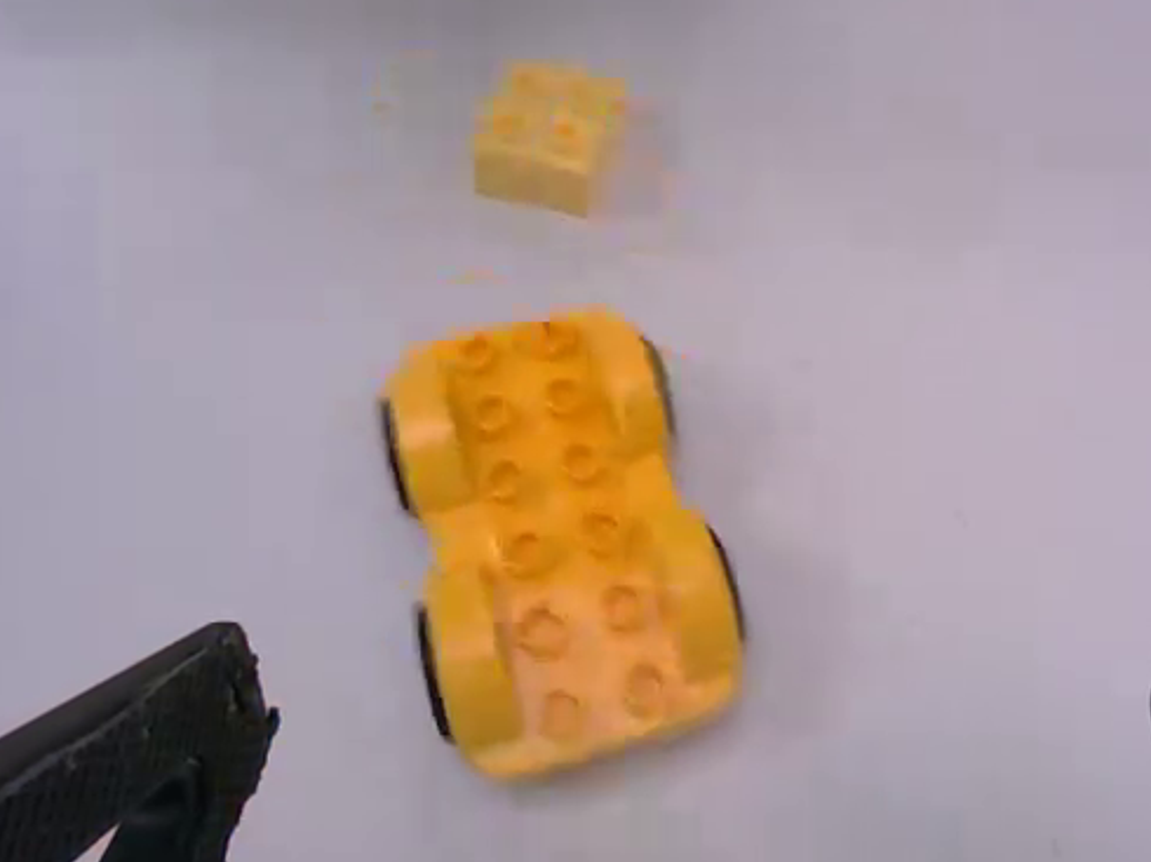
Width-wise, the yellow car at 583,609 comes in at 5.4 centimetres.
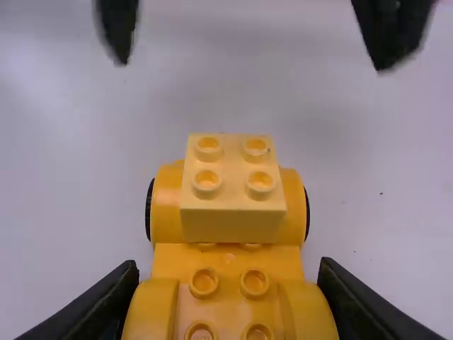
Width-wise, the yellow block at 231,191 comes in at 3.2 centimetres.
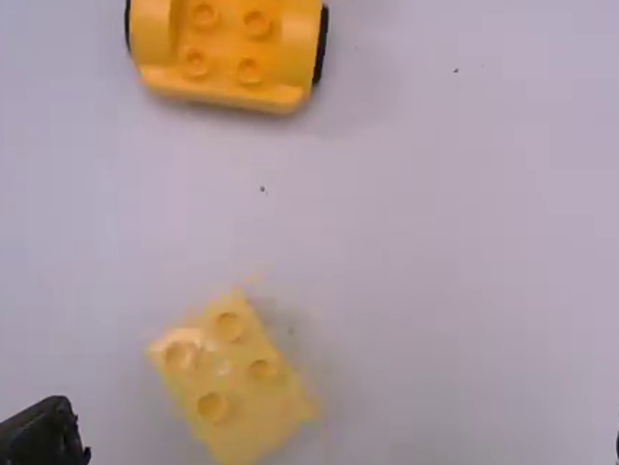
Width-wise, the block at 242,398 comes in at 3.1 centimetres.
